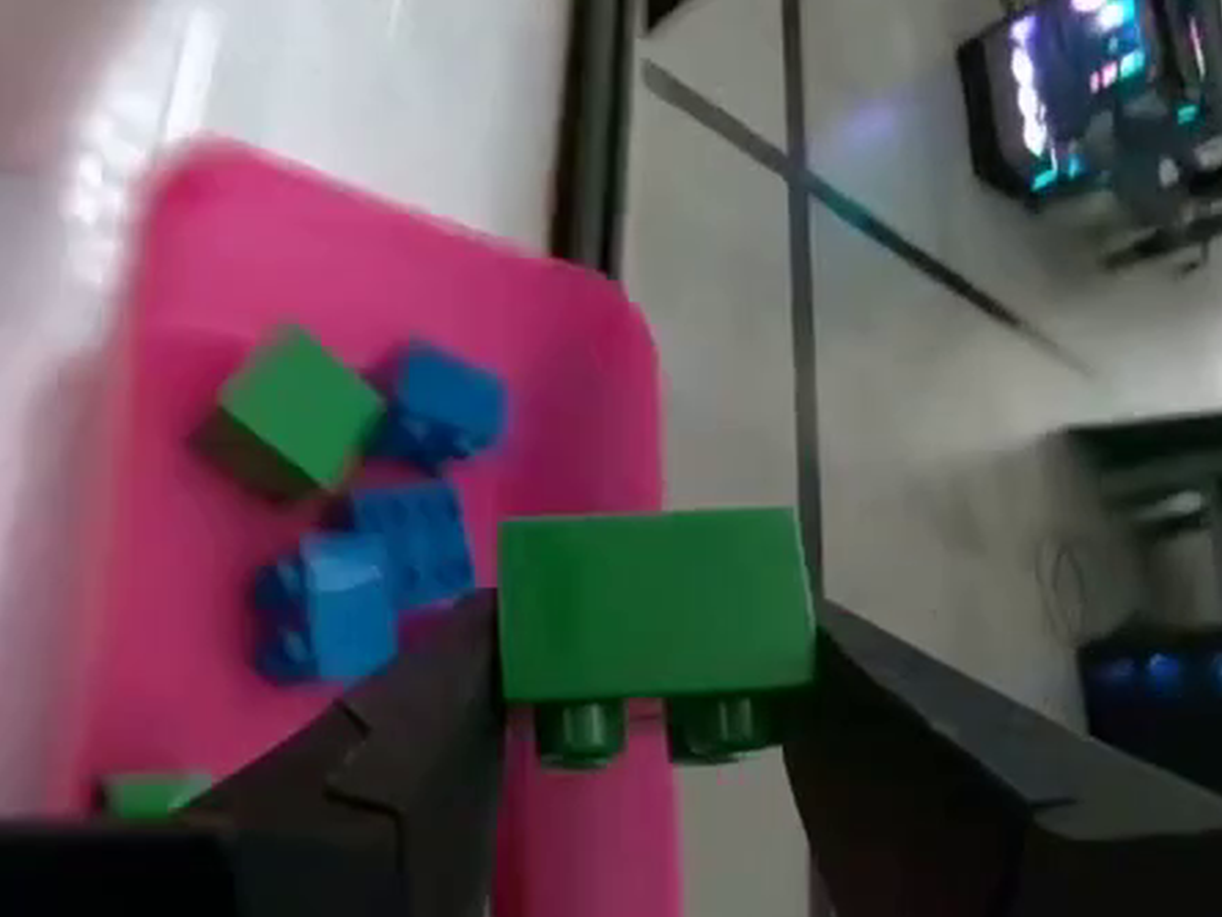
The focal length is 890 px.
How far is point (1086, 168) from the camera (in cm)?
262.3
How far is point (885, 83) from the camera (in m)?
2.400
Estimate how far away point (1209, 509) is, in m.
2.641
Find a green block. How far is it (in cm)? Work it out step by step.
Position in the image: (652, 624)
Endpoints: (499, 644), (818, 631)
Apparent span = sqrt((818 - 499)^2 + (644 - 631)^2) = 319 px
Actual span ≈ 3.2 cm
Depth = focal length * actual span / apparent span = 890 * 3.2 / 319 = 8.9 cm
